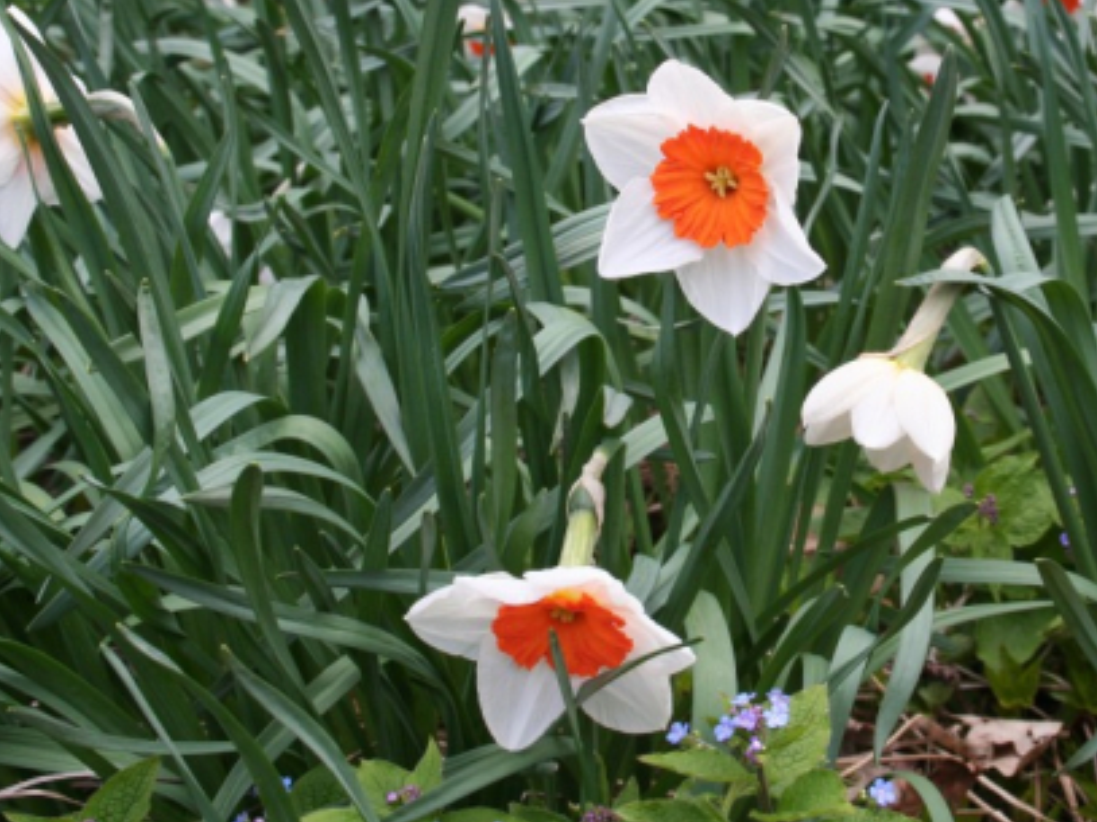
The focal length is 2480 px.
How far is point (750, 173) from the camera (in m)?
0.787
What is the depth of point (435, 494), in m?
0.802
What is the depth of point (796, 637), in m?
0.796
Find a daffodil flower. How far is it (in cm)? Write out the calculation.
Position in the image: (702, 192)
Endpoints: (648, 82), (764, 303)
Size in pixels = √((764 − 648)² + (303 − 82)²) = 250 px
True size ≈ 7.9 cm
Depth = focal length × true size / size in pixels = 2480 × 7.9 / 250 = 78.4 cm
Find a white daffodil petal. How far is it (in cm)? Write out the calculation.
Position in the image: (925, 419)
Endpoints: (909, 370), (942, 486)
Size in pixels = √((942 − 909)² + (486 − 370)²) = 121 px
True size ≈ 3.6 cm
Depth = focal length × true size / size in pixels = 2480 × 3.6 / 121 = 73.8 cm
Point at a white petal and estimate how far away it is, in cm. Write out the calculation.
Position in the image: (518, 699)
Endpoints: (491, 642), (535, 739)
Size in pixels = √((535 − 491)² + (739 − 642)²) = 107 px
True size ≈ 3.2 cm
Depth = focal length × true size / size in pixels = 2480 × 3.2 / 107 = 74.2 cm
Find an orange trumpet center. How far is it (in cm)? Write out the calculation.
Position in the image: (570, 626)
Endpoints: (491, 623), (632, 640)
Size in pixels = √((632 − 491)² + (640 − 623)²) = 142 px
True size ≈ 4.2 cm
Depth = focal length × true size / size in pixels = 2480 × 4.2 / 142 = 73.4 cm
